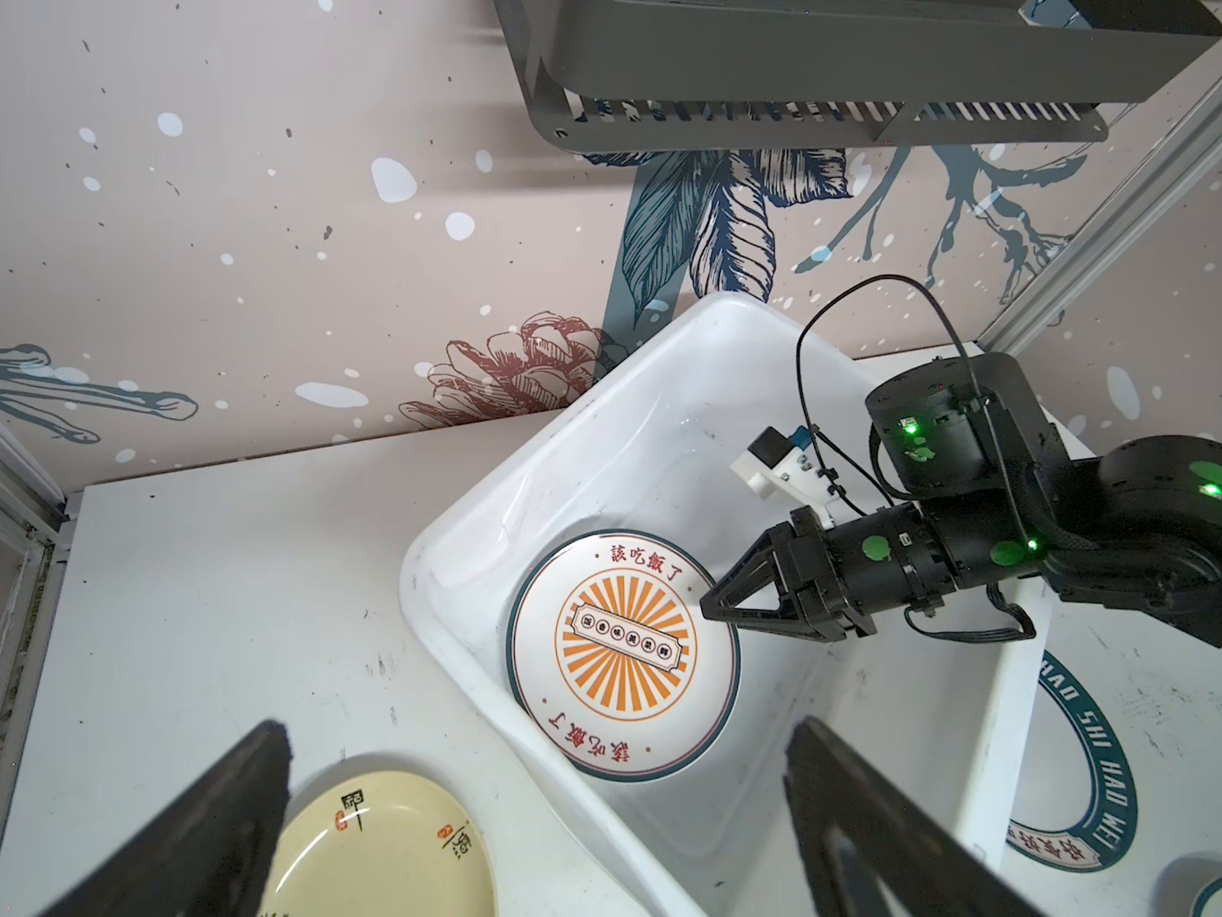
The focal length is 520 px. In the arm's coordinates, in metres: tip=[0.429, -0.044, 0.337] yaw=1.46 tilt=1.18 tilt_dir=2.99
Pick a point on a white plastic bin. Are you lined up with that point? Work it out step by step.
White plastic bin: at (725, 810)
Going straight down, the gripper lands at: (482, 871)
Error right in the image ≈ 0.173 m
Error up in the image ≈ 0.033 m
Image right, in the arm's axes = (cos(yaw), sin(yaw)) = (cos(1.46), sin(1.46)) = (0.111, 0.994)
Image up, in the arm's axes = (-sin(yaw), cos(yaw)) = (-0.994, 0.111)
Move = error right × image right + error up × image up = 0.173 × (0.111, 0.994) + 0.033 × (-0.994, 0.111) = (-0.014, 0.176) m
Target = tip + move = (0.429, -0.044) + (-0.014, 0.176) = (0.415, 0.132) m
Distance to move = √((-0.014)² + 0.176²) = 0.177 m
Lined up (within 0.02 m)? 0.177 ≥ 0.02, so no
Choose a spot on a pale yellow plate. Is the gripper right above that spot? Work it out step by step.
Pale yellow plate: at (383, 848)
Going straight down, the gripper lands at: (482, 871)
Error right in the image ≈ -0.065 m
Error up in the image ≈ 0.013 m
Image right, in the arm's axes = (cos(yaw), sin(yaw)) = (cos(1.46), sin(1.46)) = (0.111, 0.994)
Image up, in the arm's axes = (-sin(yaw), cos(yaw)) = (-0.994, 0.111)
Move = error right × image right + error up × image up = -0.065 × (0.111, 0.994) + 0.013 × (-0.994, 0.111) = (-0.020, -0.063) m
Target = tip + move = (0.429, -0.044) + (-0.020, -0.063) = (0.409, -0.107) m
Distance to move = √((-0.020)² + (-0.063)²) = 0.066 m
Lined up (within 0.02 m)? 0.066 ≥ 0.02, so no
